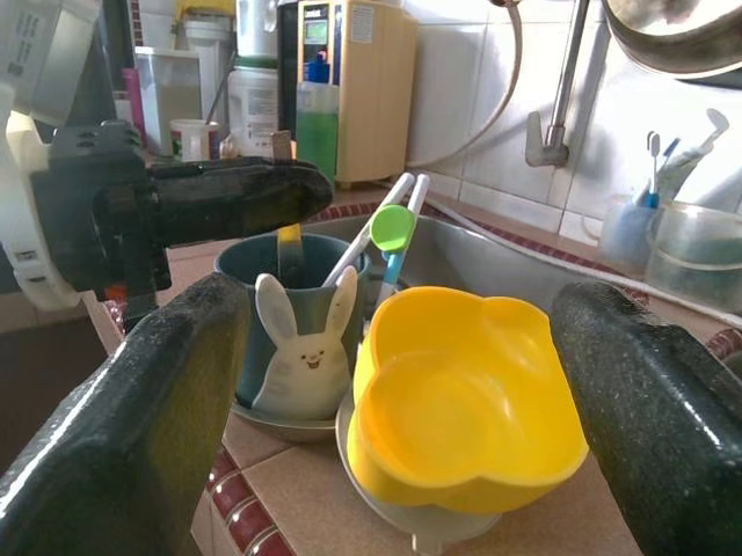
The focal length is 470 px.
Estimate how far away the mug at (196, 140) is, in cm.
73.6
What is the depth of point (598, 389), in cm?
7.7
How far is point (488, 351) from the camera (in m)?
0.248
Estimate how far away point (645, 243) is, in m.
0.521
